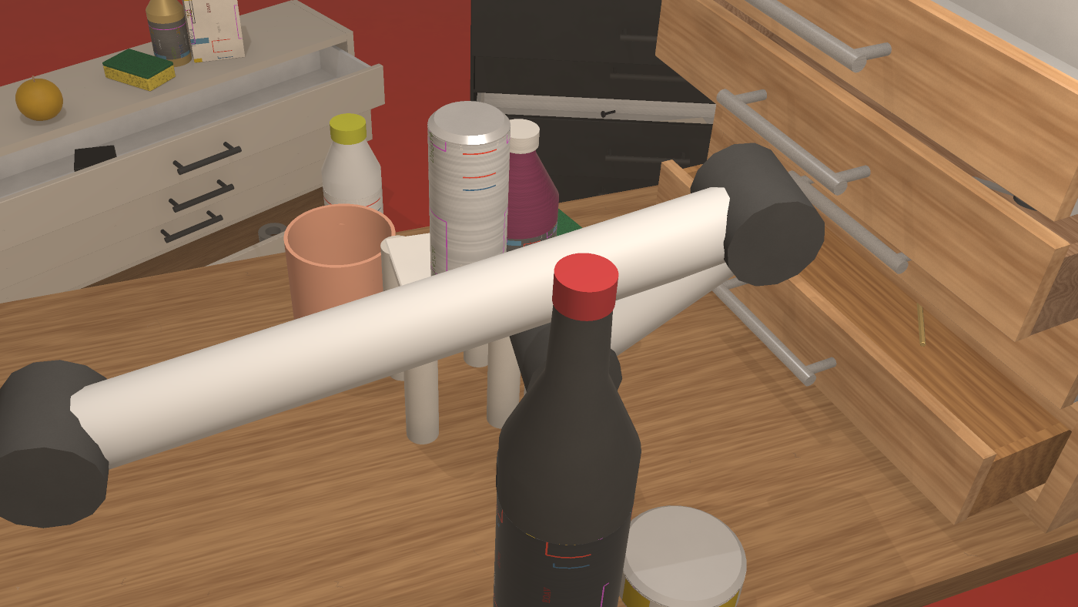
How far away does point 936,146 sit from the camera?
802 mm

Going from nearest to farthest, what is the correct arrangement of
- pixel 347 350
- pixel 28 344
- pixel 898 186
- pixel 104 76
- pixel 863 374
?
pixel 347 350 → pixel 898 186 → pixel 863 374 → pixel 28 344 → pixel 104 76

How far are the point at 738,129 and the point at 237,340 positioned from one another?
540 millimetres

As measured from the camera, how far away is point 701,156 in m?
2.082

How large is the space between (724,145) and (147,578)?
0.637 metres

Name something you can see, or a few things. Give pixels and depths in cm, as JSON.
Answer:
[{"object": "bottle", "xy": [568, 458], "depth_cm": 52.7}]

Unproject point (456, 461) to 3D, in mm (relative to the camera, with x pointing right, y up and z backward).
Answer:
(-62, -119, -798)

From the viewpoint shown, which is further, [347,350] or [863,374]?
[863,374]

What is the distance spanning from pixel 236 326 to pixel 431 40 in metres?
2.434

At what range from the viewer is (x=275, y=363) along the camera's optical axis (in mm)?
583

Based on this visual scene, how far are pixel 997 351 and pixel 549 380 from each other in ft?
1.294

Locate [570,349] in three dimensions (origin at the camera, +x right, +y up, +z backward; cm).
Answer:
(1.5, -2.2, -50.2)

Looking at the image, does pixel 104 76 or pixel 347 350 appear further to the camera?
pixel 104 76

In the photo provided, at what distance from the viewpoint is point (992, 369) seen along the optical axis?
2.884ft

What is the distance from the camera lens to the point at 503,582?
1.988ft

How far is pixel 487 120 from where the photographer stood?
674 millimetres

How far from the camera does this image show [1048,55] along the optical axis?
0.727 m

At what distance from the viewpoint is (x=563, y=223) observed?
994 mm
